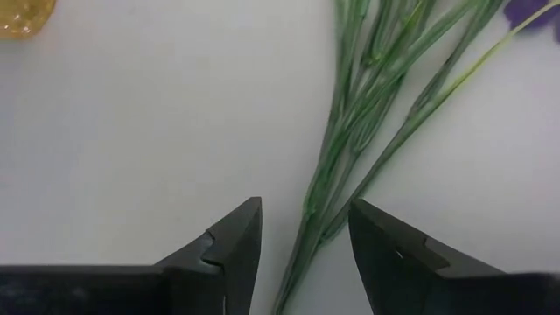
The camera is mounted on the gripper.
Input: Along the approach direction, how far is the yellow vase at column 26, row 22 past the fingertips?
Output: Around 120 mm
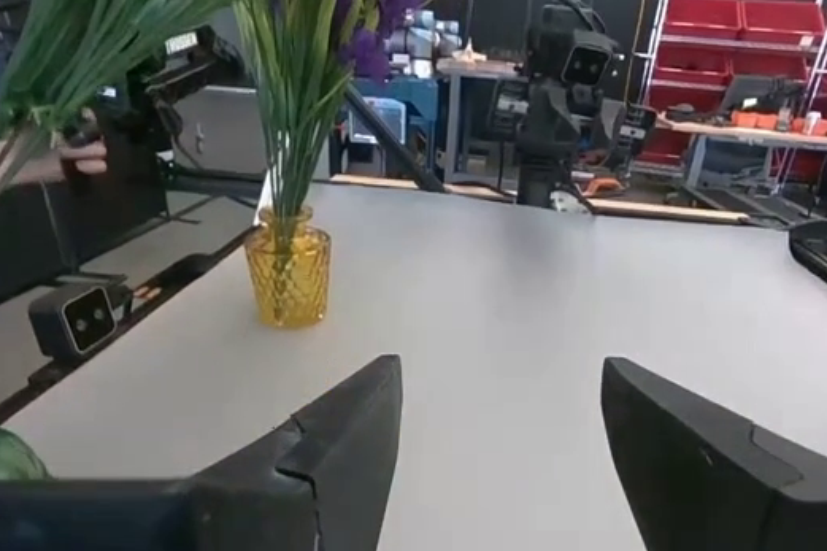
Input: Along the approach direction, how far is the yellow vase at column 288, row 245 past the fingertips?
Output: Around 322 mm
